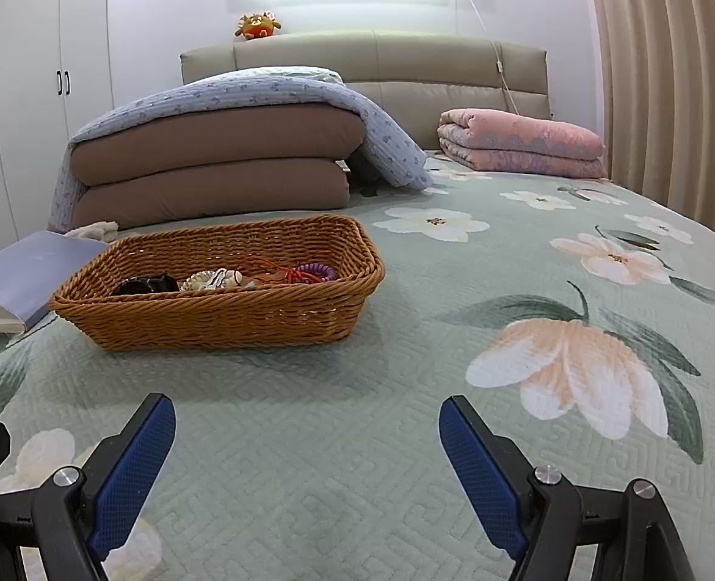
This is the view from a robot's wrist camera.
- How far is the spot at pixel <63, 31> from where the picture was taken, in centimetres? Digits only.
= 103
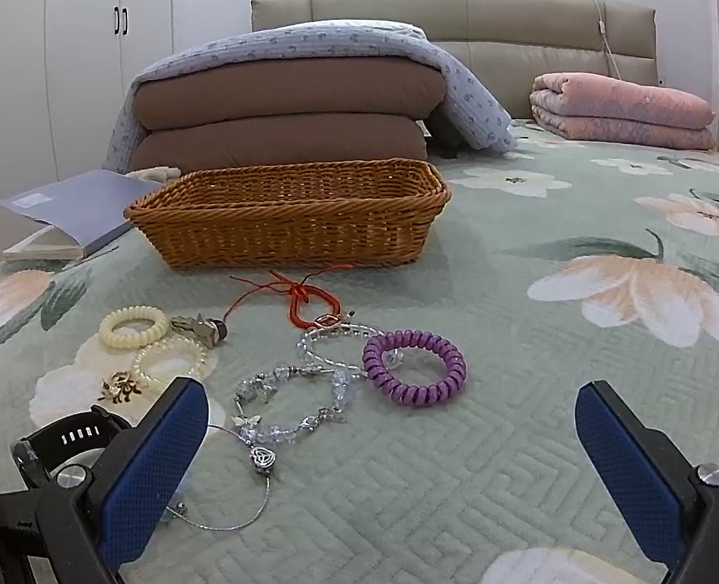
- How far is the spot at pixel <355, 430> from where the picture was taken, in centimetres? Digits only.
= 20
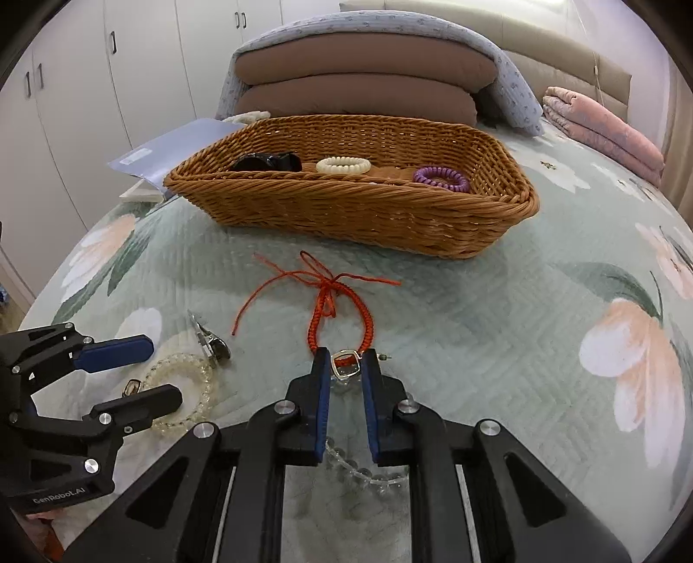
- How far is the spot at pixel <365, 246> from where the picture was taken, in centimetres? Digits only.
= 19
